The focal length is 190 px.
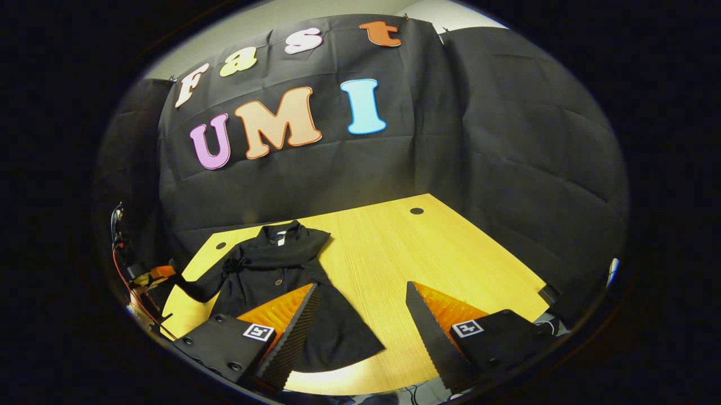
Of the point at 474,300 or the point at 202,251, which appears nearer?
the point at 474,300

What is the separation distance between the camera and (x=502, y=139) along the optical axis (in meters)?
0.545

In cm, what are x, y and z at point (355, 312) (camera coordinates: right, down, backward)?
(-0.4, 20.8, -32.6)

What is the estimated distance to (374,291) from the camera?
377mm

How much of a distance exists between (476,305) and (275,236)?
0.618m

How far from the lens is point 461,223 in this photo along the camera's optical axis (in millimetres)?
565

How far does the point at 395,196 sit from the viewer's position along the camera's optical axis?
2.641 ft

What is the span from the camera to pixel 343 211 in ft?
2.469

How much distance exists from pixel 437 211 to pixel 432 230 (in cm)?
14.5

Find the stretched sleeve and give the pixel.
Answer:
(194, 289)

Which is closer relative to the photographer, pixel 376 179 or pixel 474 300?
pixel 474 300

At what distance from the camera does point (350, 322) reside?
0.996ft

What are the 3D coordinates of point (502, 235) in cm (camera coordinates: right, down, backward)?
(72.1, 8.9, -71.2)

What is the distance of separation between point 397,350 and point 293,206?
0.714 m

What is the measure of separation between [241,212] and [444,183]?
3.150ft

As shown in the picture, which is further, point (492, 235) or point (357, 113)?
point (492, 235)

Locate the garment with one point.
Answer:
(276, 264)

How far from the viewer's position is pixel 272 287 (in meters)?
0.393

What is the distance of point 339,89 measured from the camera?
0.563 meters
